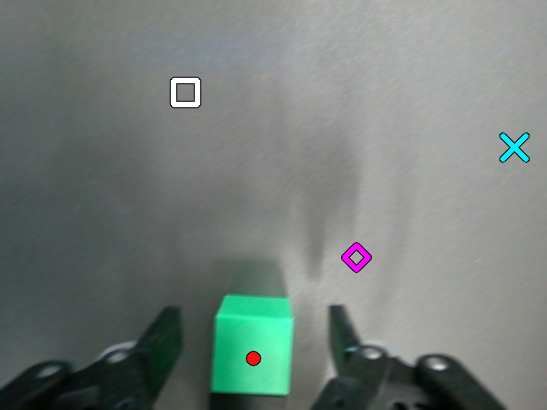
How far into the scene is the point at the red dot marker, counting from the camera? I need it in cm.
around 12.8 cm
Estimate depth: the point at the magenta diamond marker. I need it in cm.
around 18.0 cm
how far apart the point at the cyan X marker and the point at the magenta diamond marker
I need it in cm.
around 10.0 cm
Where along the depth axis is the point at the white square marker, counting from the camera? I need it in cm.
around 16.0 cm
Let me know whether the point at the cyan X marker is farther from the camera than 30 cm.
no
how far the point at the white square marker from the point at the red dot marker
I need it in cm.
around 12.4 cm
